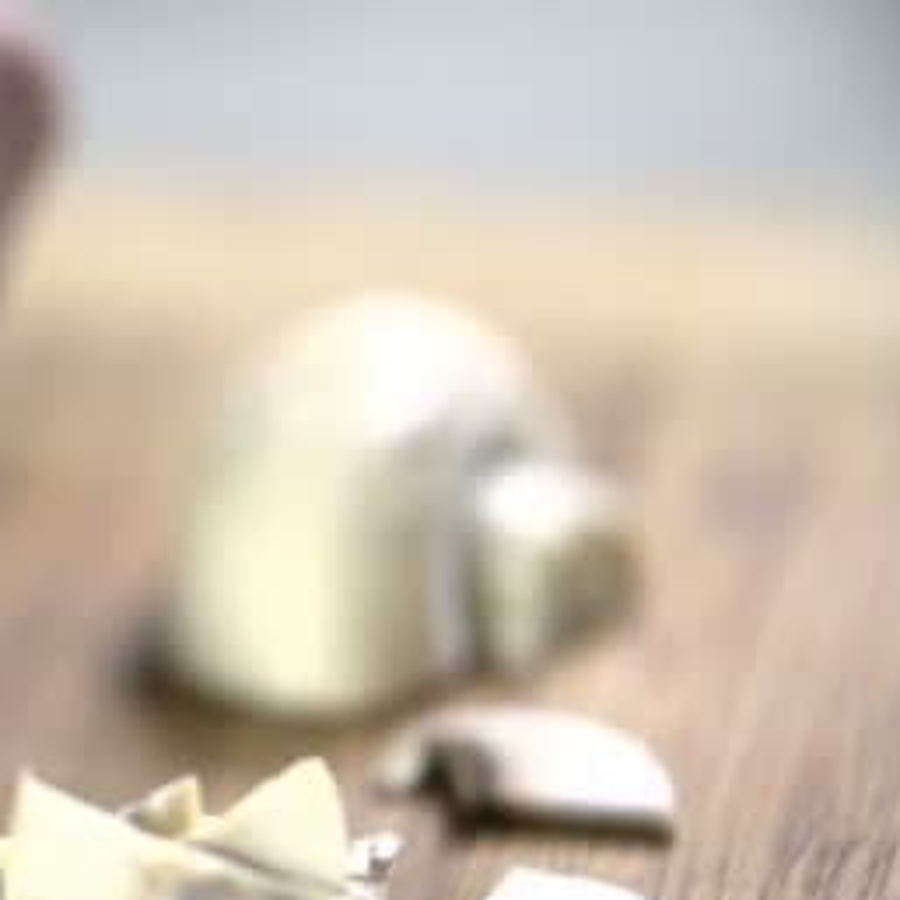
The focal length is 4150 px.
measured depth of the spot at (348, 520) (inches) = 14.3
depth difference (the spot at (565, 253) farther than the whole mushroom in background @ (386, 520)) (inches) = 4.5
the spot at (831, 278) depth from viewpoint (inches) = 18.1
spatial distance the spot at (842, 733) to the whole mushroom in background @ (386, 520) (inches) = 1.7
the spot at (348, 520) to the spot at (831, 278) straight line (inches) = 4.8
